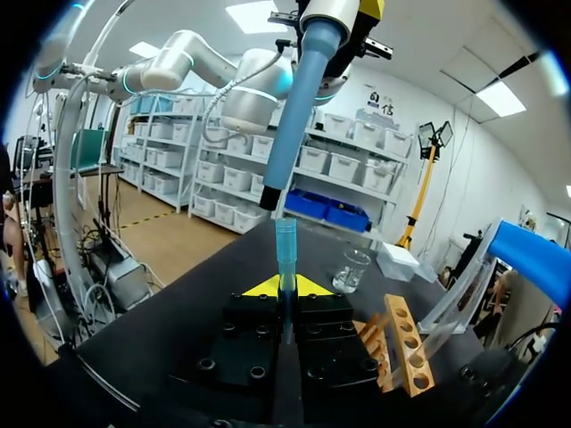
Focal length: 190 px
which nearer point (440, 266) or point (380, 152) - point (380, 152)
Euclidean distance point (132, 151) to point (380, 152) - 13.5 ft
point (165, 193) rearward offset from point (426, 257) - 1.3 ft
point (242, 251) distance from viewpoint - 1.4 ft
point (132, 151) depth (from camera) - 8.5 ft
